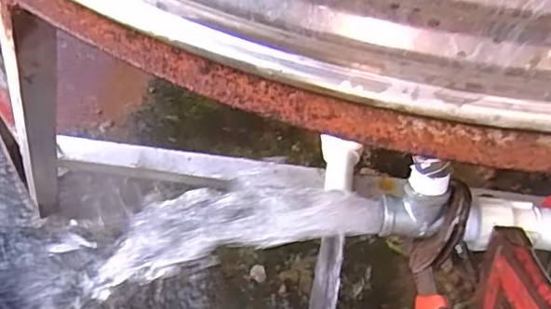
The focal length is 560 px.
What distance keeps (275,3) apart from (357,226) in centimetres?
24.1

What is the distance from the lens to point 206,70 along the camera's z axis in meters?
0.274

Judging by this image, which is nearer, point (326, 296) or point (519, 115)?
point (519, 115)

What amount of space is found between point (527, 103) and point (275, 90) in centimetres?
11.6

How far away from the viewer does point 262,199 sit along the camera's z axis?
482 millimetres

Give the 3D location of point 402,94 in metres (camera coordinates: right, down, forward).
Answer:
(0.059, -0.028, 0.261)

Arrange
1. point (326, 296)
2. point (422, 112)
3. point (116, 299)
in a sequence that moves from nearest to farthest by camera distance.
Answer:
point (422, 112)
point (326, 296)
point (116, 299)

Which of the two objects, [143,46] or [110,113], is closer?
[143,46]

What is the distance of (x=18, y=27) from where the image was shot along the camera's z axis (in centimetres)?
30.6

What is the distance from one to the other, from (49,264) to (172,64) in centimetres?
48.1

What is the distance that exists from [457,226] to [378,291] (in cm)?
25.5

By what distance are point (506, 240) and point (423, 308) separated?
7.8 cm

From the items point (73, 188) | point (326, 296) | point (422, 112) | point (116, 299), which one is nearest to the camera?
point (422, 112)

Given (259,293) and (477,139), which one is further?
(259,293)

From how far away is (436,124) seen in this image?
267 mm

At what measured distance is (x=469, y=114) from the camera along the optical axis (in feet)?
0.861

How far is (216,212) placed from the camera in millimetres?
514

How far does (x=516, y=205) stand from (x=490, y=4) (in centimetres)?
26.6

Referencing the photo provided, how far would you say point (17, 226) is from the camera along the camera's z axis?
2.281ft

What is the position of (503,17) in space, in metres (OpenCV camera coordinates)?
(0.089, -0.054, 0.219)

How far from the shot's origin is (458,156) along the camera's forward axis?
0.848 feet

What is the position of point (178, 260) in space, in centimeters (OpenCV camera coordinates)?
(-9.1, 9.8, 52.2)

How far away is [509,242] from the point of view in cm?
40.4
